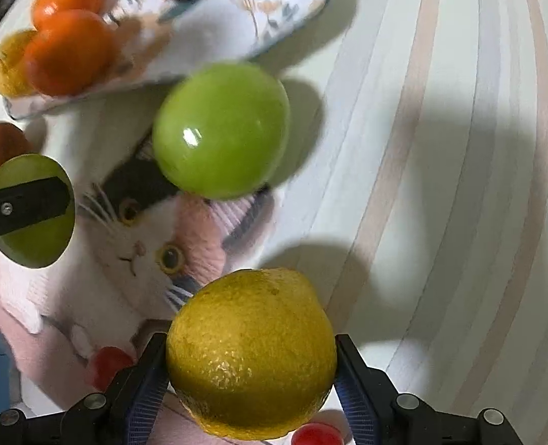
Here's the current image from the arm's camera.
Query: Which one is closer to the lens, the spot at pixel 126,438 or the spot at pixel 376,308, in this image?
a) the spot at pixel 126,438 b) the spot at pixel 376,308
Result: a) the spot at pixel 126,438
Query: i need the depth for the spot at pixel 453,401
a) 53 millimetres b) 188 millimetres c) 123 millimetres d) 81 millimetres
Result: c) 123 millimetres
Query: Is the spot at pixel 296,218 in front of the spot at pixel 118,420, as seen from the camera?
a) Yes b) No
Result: b) No
